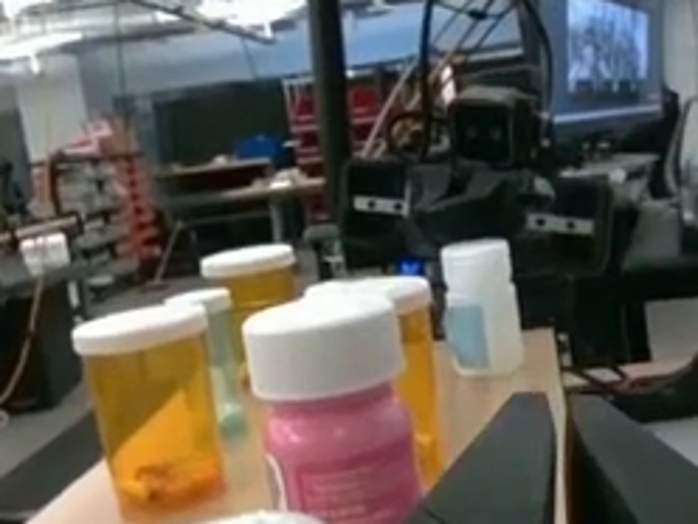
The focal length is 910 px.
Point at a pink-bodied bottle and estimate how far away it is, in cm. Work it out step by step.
Position in the image: (327, 353)
Edge pixels: (264, 440), (405, 414)
Size in pixels = √((405 − 264)² + (440 − 414)²) = 143 px
True size ≈ 3.7 cm
Distance from the camera = focal length × true size / size in pixels = 910 × 3.7 / 143 = 23.5 cm
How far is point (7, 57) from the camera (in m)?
4.502
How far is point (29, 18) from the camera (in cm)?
457.5
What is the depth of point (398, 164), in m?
0.573
